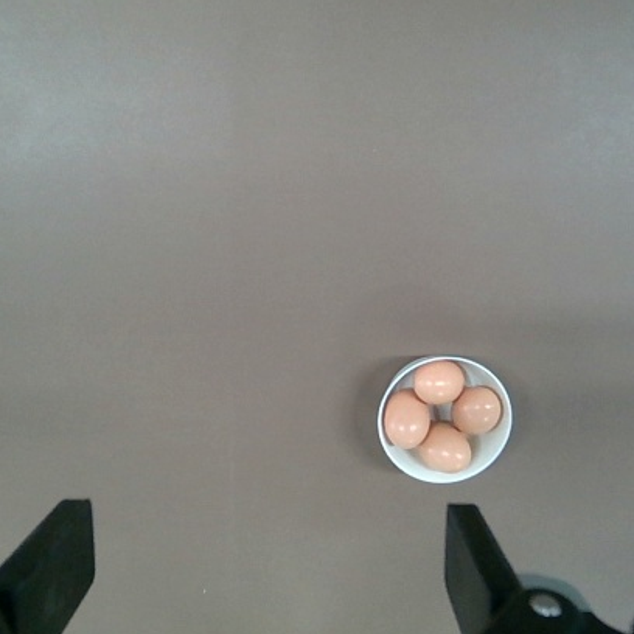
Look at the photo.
**How far the fingers are from the bowl at column 488, row 443? (in centimetres)**
42.3

**How far must I push the gripper forward so the fingertips line up with the brown egg at column 477, row 404? (in centimetres)**
35.9

**On which side, left or right, of the fingers is the brown egg at column 477, row 404?**
right

